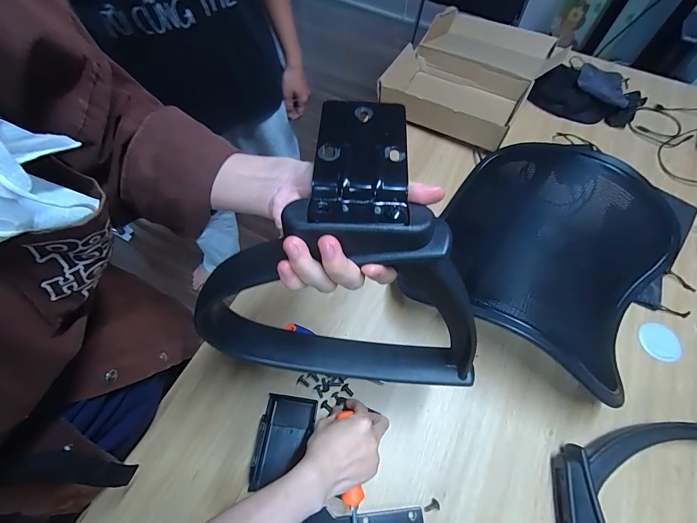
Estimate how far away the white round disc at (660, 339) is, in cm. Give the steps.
Edge pixels: (639, 342), (680, 342)
Actual size ≈ 7.2 cm
Size in the image = 680 - 639 = 41 px
Focal length ≈ 330 px
Depth = focal length × actual size / size in the image = 330 × 7.2 / 41 = 58.0 cm
